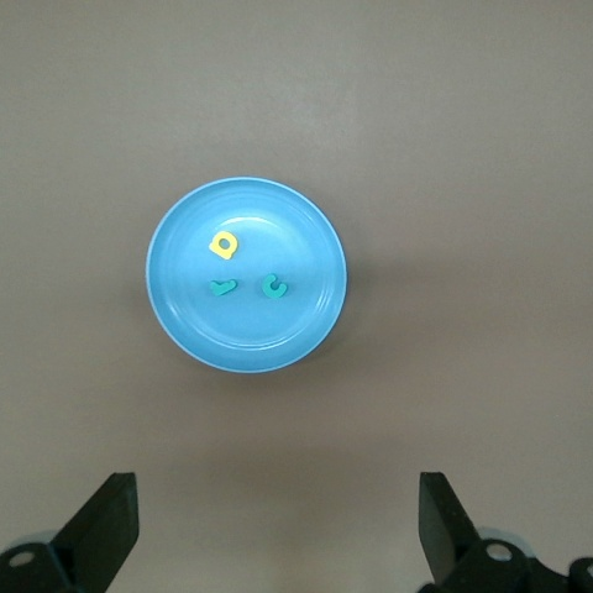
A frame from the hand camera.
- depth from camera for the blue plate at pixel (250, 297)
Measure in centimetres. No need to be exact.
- 50cm.
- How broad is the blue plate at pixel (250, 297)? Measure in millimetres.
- 196mm.
